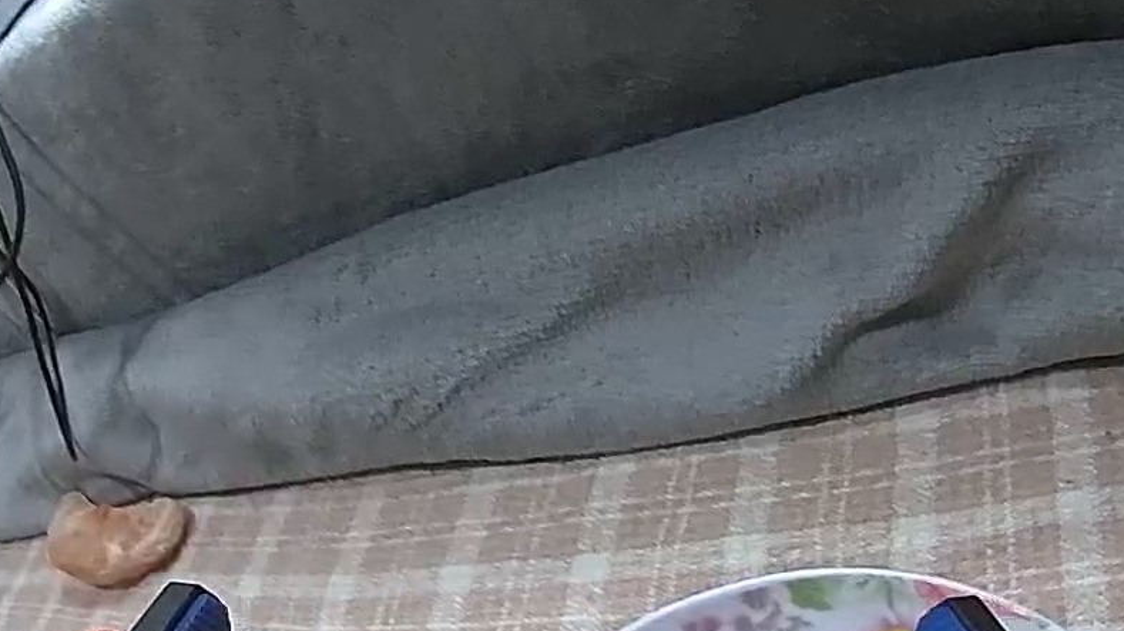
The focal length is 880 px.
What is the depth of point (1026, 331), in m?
0.221
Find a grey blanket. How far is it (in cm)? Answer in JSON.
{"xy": [896, 237], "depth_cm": 22.3}
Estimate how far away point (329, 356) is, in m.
0.297
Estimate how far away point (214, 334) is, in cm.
32.2
